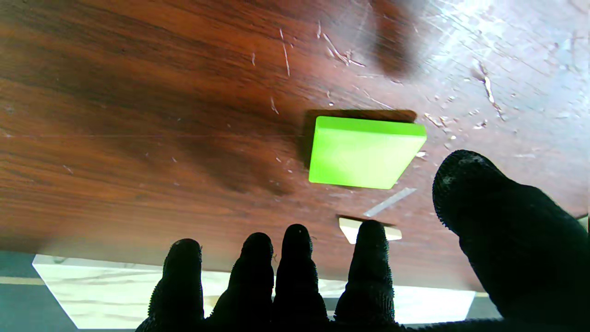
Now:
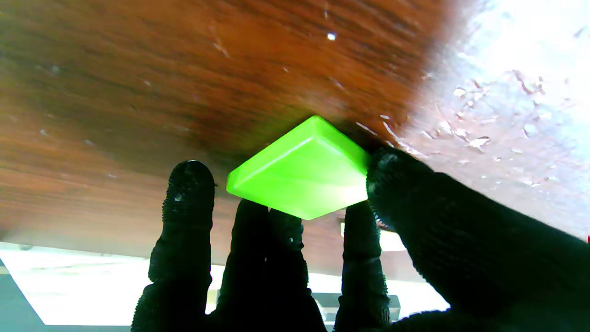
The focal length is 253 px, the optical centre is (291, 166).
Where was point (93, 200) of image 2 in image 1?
[153, 206]
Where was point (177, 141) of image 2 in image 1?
[236, 158]
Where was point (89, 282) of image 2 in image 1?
[116, 291]
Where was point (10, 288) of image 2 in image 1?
[46, 298]
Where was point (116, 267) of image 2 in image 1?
[140, 276]
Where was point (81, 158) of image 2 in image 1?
[164, 172]
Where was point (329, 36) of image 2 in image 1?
[332, 102]
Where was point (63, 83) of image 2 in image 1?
[181, 126]
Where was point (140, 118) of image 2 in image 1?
[218, 144]
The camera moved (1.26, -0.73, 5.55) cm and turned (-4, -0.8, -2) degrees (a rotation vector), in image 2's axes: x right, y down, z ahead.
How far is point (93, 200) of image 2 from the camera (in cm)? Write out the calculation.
Match in image 1: (153, 206)
Lens distortion: small
Without the rotation = (153, 206) rotated by (4, 0.8, 2) degrees = (158, 183)
Parallax in x = 158 − 93 = 65 px
Pixels from centre = 158 − 291 = -133 px
Depth = (focal length × move right − pixels from centre × move ahead) / parallax = (253 × 1.26 − (-133) × 5.55) / 65 = (318.78 − (-738.15)) / 65 = 1056.93 / 65 = 16.3 cm
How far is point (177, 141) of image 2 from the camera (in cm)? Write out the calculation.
Match in image 1: (236, 158)
Lens distortion: small
Without the rotation = (236, 158) rotated by (4, 0.8, 2) degrees = (240, 138)
Parallax in x = 240 − 177 = 63 px
Pixels from centre = 240 − 291 = -51 px
Depth = (focal length × move right − pixels from centre × move ahead) / parallax = (253 × 1.26 − (-51) × 5.55) / 63 = (318.78 − (-283.05)) / 63 = 601.83 / 63 = 9.6 cm
